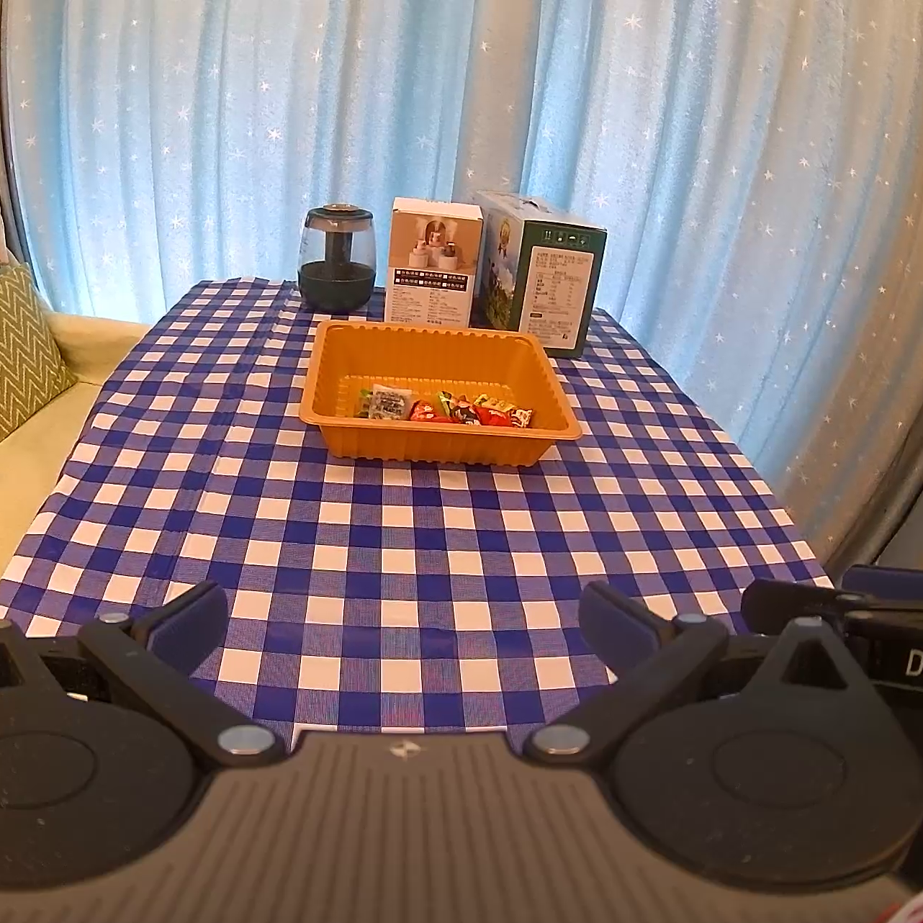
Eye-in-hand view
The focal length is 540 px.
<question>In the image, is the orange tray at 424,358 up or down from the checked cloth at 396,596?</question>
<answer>up</answer>
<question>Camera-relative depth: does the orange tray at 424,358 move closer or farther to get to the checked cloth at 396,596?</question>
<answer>closer</answer>
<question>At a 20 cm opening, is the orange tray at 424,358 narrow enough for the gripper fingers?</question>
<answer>no</answer>
